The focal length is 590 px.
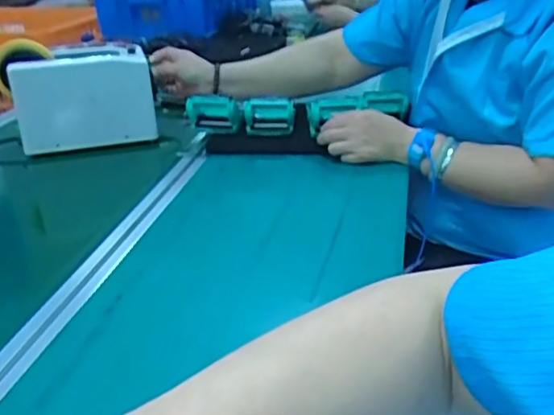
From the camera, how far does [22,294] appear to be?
2.17 meters

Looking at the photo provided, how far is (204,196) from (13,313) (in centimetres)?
168.2

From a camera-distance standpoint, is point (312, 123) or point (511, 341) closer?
point (511, 341)

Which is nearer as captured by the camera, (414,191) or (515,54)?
(515,54)

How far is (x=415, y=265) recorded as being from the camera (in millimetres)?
1056

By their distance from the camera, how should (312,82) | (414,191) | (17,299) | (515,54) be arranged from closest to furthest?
1. (515,54)
2. (414,191)
3. (312,82)
4. (17,299)

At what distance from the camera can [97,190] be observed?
3.411 feet

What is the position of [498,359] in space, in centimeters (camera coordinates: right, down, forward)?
(10.8, 7.4, 29.0)

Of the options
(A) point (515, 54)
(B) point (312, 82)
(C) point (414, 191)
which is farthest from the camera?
(B) point (312, 82)

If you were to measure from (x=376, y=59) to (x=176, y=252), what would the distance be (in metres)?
0.56

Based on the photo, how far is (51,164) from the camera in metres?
1.01

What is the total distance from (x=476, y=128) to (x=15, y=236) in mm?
1682

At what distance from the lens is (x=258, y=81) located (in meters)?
1.27

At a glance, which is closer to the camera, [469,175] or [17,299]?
[469,175]

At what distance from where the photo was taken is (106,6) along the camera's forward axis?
1.78m

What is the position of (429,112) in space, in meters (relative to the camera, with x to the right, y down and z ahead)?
(0.246, -0.154, 0.954)

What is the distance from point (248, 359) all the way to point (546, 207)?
64.7 centimetres

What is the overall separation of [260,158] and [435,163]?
26.7 cm

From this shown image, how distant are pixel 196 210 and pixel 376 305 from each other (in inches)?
19.03

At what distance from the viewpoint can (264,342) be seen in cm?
32.8

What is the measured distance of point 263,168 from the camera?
920 millimetres

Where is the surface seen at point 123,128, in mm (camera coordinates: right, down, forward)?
(-263, -136, 1015)

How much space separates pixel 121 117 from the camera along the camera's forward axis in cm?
100.8
